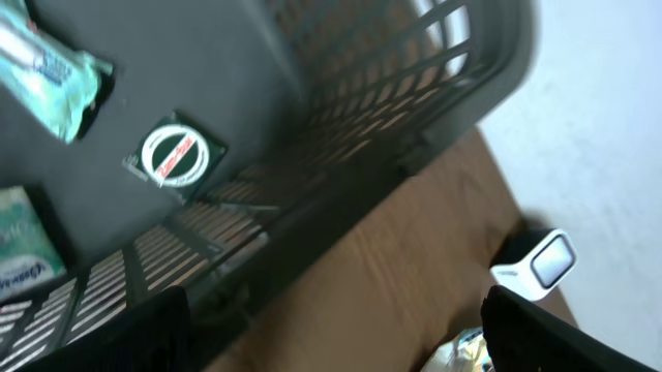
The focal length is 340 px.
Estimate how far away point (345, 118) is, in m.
0.306
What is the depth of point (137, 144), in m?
0.311
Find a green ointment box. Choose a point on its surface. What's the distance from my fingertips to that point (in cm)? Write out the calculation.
Where the fingertips would meet: pixel (330, 305), depth ≈ 9.5 cm
Green ointment box: pixel (178, 155), depth ≈ 30.4 cm
Forward = object depth − fingertip depth = 30.4 − 9.5 = 20.9 cm
Right of the fingertips ≈ -14.0 cm
Down from the fingertips ≈ -6.2 cm
Distance = √(forward² + right² + down²) = √(20.9² + (-14.0)² + (-6.2)²) = 25.9 cm
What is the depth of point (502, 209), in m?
0.618
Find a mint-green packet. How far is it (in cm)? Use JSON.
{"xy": [31, 262], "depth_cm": 24.4}
